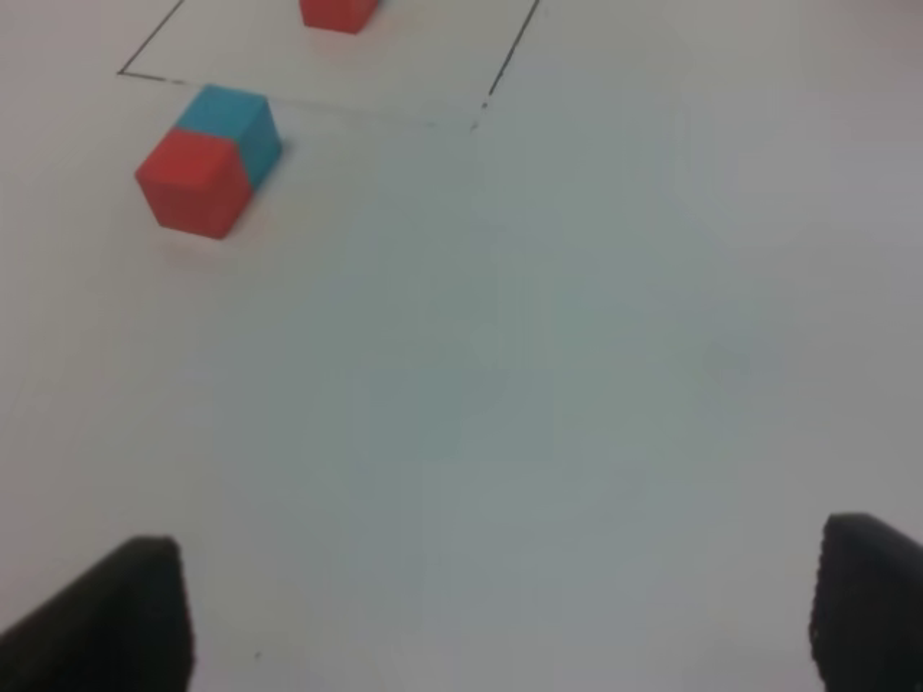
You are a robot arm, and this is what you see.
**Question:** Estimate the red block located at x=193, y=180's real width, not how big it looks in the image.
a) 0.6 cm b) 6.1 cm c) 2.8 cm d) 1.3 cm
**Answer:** b

